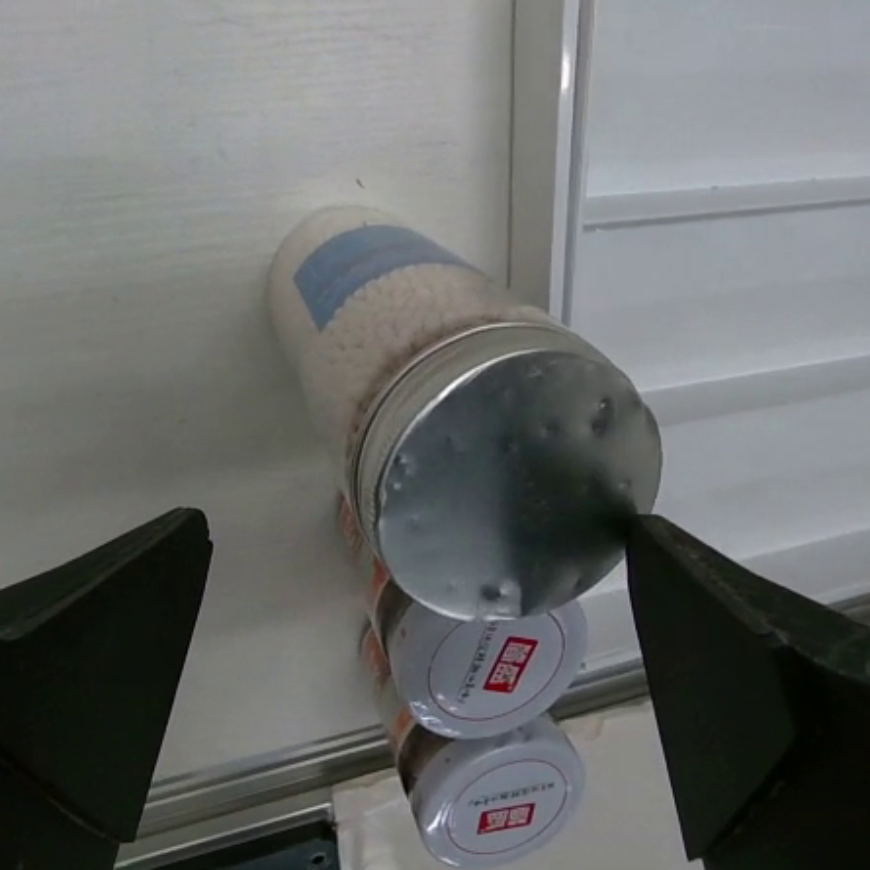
How much left-right adjustment before the fingers are lined up with the spot at <769, 300>, in centimeters?
right 14.0 cm
How far should I advance the hand so its fingertips are level with the spot at <769, 300>, in centimeters?
16.5 cm
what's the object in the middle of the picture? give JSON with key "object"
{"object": "jar with a silver metal lid"}
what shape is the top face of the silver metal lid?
It's round, like a disc.
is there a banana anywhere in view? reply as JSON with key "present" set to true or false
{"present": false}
What is the lateral distance, with direction, from the gripper tips to the spot at <495, 479>, in centimeters?
right 1.5 cm
How far back from the lens is the spot at <495, 479>, in centimeters?
13.4 cm
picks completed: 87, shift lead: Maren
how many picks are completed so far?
87 picks
